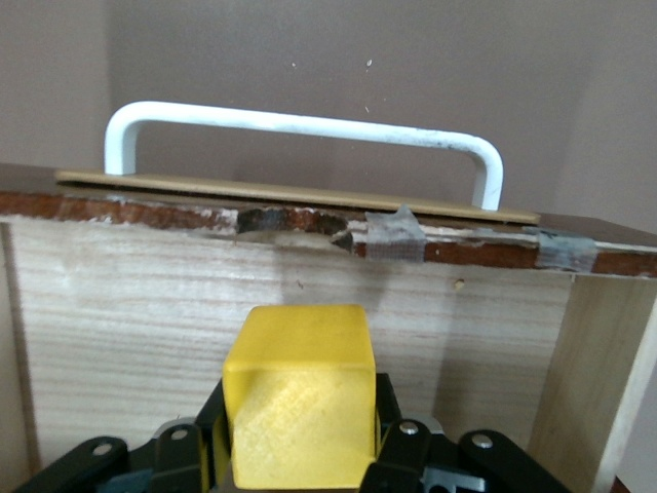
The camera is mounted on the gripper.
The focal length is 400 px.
**Is the camera more than 2 inches away from the yellow block at pixel [300, 395]? (Y/N)**
Y

**Which is the far one, the surface at [149, 71] or the handle at pixel [308, 128]?**
the surface at [149, 71]

**Please tell me whether the pale drawer floor at pixel [154, 308] or the surface at [260, 446] is farther from the camera.**
the pale drawer floor at pixel [154, 308]

**How far is the surface at [424, 342] from me, looking through this camera? [inches] A rough figure will do.**
8 inches

**How far from the pale drawer floor at pixel [154, 308] is the yellow block at pixel [300, 395]? [inches] A rough figure will do.**
5 inches

**Any idea how far the handle at pixel [308, 128] is from the surface at [308, 349]? [inches] A rough figure will do.**
3 inches

**The surface at [548, 181] closer than 20 inches to the lens? (Y/N)**
Y

